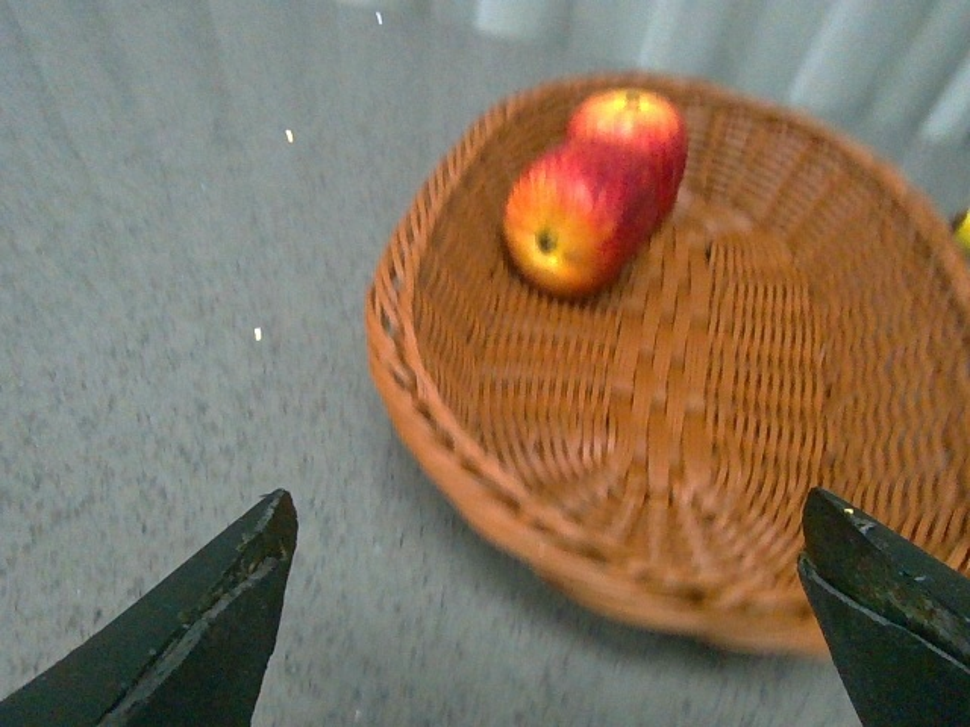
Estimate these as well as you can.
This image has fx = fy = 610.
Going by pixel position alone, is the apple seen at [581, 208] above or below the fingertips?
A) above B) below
A
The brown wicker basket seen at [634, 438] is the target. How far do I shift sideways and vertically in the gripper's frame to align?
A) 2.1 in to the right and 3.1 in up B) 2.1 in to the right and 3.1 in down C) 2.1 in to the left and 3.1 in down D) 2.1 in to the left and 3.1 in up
B
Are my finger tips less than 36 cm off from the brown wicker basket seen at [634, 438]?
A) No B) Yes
B
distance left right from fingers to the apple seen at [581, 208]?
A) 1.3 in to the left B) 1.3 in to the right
B
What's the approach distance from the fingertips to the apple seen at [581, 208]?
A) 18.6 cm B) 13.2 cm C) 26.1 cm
A
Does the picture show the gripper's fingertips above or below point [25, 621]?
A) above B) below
A
